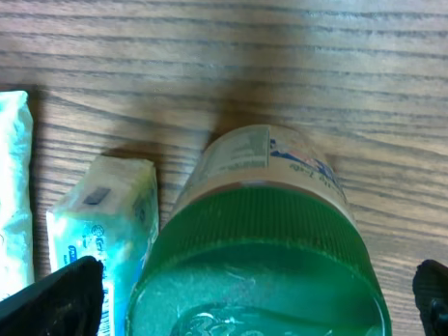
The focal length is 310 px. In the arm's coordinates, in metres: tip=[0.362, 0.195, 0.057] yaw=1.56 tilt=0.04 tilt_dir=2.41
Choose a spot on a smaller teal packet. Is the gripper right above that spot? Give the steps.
Smaller teal packet: pixel (105, 225)
Going straight down, the gripper lands at: (264, 182)
Gap right in the image ≈ -0.054 m
Gap up in the image ≈ 0.007 m (as if seen from straight overhead; perspective puts the point's pixel below the landing spot)
Image right, in the arm's axes = (cos(yaw), sin(yaw)) = (cos(1.56), sin(1.56)) = (0.011, 1.000)
Image up, in the arm's axes = (-sin(yaw), cos(yaw)) = (-1.000, 0.011)
Move = gap right * image right + gap up * image up = -0.054 * (0.011, 1.000) + 0.007 * (-1.000, 0.011) = (-0.008, -0.054) m
Target = tip + move = (0.362, 0.195) + (-0.008, -0.054) = (0.354, 0.141) m
Distance to move = sqrt((-0.008)^2 + (-0.054)^2) = 0.055 m
Lined up (within 0.02 m)? 0.055 >= 0.02, so no
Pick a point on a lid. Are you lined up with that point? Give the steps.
Lid: pixel (261, 268)
Going straight down, the gripper lands at: (264, 182)
Gap right in the image ≈ -0.001 m
Gap up in the image ≈ 0.021 m (as if seen from straight overhead; perspective puts the point's pixel below the landing spot)
Image right, in the arm's axes = (cos(yaw), sin(yaw)) = (cos(1.56), sin(1.56)) = (0.011, 1.000)
Image up, in the arm's axes = (-sin(yaw), cos(yaw)) = (-1.000, 0.011)
Move = gap right * image right + gap up * image up = -0.001 * (0.011, 1.000) + 0.021 * (-1.000, 0.011) = (-0.021, -0.001) m
Target = tip + move = (0.362, 0.195) + (-0.021, -0.001) = (0.341, 0.194) m
Distance to move = sqrt((-0.021)^2 + (-0.001)^2) = 0.021 m
Lined up (within 0.02 m)? 0.021 >= 0.02, so no
